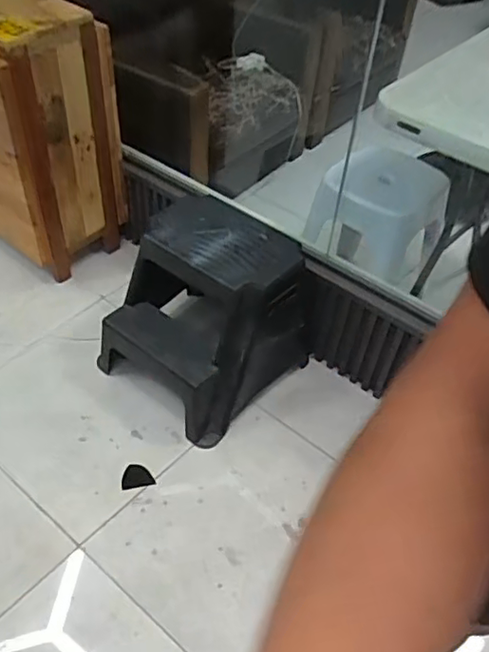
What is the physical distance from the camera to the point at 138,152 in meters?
1.959

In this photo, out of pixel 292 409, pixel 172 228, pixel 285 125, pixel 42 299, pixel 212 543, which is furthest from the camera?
pixel 285 125

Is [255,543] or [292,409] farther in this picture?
[292,409]

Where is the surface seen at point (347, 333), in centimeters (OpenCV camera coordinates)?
(28.1, 2.3, 167.5)

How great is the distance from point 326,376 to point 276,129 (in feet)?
3.570

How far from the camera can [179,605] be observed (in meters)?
1.245

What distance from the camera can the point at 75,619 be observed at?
1.191 meters

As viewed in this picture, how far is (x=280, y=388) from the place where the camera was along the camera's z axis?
1667 millimetres

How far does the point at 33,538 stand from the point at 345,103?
2.138 meters

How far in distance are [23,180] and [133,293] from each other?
1.395 feet

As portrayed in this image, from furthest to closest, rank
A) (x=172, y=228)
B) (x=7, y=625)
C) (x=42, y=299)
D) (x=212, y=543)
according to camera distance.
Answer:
(x=42, y=299)
(x=172, y=228)
(x=212, y=543)
(x=7, y=625)

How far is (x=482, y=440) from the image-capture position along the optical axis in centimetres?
26.7

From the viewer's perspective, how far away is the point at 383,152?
5.443 ft

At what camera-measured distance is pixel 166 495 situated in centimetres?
144.1

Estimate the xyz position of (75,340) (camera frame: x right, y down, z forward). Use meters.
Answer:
(-0.514, 0.045, 1.801)

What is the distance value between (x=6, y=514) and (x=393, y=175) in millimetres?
1322

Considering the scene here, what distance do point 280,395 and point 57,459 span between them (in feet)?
2.039

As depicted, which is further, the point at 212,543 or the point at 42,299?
the point at 42,299

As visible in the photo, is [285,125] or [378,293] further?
[285,125]

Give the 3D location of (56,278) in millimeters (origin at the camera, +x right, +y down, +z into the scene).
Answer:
(-622, -154, 1972)

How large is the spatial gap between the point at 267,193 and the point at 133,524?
5.137 ft

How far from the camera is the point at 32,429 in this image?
5.043 feet

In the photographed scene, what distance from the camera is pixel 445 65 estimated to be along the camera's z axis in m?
1.426
